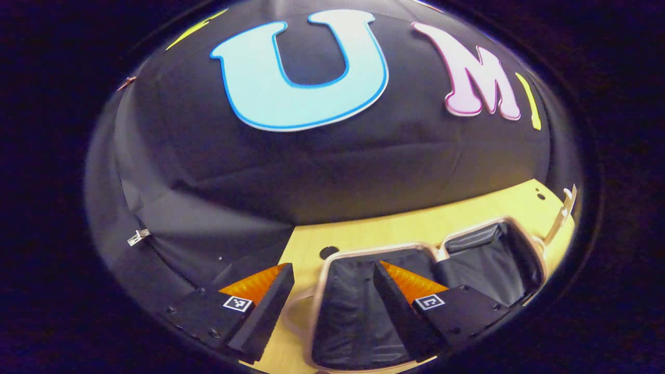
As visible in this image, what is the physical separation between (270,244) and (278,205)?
0.572 feet

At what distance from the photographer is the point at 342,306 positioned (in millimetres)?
216

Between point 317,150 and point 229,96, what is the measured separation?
21.2 cm

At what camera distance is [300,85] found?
211 millimetres

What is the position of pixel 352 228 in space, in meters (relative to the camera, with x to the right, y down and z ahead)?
(0.046, 0.124, 0.466)

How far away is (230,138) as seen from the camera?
27.1cm

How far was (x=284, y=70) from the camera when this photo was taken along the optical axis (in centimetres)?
19.1

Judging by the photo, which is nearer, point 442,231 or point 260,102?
point 260,102

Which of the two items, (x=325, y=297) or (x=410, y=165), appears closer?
(x=325, y=297)

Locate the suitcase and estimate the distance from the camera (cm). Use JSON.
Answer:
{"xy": [467, 259], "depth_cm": 23.8}

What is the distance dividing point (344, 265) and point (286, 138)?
0.29 meters

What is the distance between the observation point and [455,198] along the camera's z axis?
0.42 meters

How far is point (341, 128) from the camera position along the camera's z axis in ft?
0.89

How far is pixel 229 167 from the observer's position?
0.32 metres

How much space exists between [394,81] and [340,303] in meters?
0.43

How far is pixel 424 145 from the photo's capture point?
29.4cm

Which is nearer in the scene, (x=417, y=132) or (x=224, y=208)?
(x=417, y=132)

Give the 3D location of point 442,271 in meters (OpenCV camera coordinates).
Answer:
(0.180, 0.156, 0.211)

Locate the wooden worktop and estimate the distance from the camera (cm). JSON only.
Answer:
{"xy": [405, 226], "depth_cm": 43.0}
